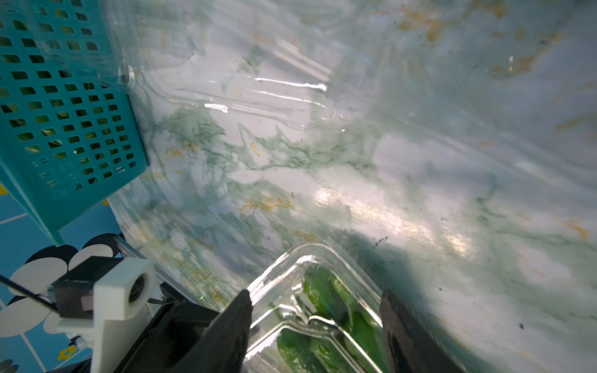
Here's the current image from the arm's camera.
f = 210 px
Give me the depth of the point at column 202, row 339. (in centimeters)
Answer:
6.6
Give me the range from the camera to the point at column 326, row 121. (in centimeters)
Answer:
13.0
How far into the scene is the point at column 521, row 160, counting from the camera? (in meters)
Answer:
0.094
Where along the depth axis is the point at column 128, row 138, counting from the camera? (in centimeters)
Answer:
24.3
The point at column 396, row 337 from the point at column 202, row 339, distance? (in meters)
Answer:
0.068
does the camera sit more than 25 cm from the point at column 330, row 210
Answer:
No.
